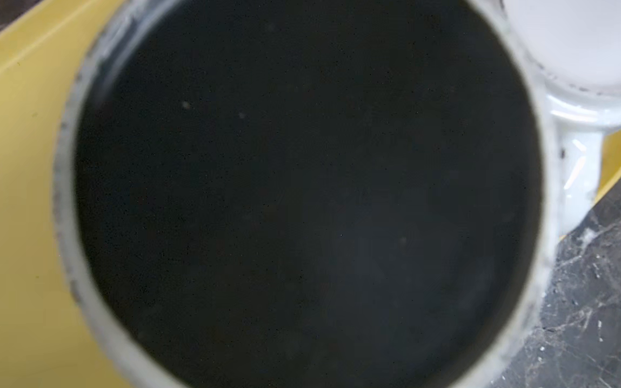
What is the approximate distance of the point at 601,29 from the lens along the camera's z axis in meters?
0.122

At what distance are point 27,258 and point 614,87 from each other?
0.869 ft

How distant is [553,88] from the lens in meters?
0.119

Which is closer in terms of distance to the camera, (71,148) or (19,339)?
(71,148)

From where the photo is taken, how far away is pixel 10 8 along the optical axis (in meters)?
0.220

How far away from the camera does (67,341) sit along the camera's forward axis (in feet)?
0.596

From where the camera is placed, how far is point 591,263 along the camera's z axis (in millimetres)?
190

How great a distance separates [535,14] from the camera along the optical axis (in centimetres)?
12.3

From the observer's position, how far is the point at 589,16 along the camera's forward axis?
0.123 meters

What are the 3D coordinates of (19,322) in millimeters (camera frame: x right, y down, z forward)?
(-146, 61, 183)

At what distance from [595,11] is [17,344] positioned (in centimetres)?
28.2

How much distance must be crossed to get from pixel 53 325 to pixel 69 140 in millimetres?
173

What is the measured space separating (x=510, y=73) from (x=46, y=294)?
220 millimetres

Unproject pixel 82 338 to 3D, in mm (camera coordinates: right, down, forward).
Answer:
(-114, 68, 182)

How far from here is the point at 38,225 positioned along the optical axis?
0.192 meters

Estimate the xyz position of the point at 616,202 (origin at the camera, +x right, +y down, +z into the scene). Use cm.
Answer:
(16.8, 0.4, 19.6)

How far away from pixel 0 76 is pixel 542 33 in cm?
26.5

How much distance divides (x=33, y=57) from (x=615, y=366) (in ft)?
1.148

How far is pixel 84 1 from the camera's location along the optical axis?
0.698ft

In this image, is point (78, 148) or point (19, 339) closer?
point (78, 148)
